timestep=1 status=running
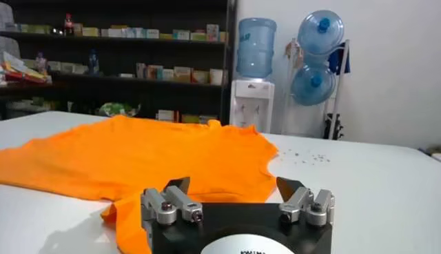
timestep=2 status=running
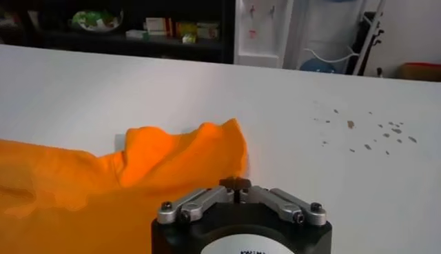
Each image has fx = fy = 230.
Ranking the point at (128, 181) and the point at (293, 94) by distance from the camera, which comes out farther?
The point at (293, 94)
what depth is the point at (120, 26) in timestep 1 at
Around 183 centimetres
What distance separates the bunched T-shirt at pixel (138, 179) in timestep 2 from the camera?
Around 24 centimetres
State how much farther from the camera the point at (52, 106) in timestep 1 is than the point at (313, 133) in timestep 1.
Around 31 centimetres
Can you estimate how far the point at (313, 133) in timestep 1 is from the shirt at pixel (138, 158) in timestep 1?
Around 172 centimetres
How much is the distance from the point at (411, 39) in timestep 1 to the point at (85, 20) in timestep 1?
Around 263 centimetres
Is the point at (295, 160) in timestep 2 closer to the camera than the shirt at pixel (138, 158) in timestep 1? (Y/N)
Y
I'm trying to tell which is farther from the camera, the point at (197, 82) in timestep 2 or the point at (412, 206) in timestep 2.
The point at (197, 82) in timestep 2
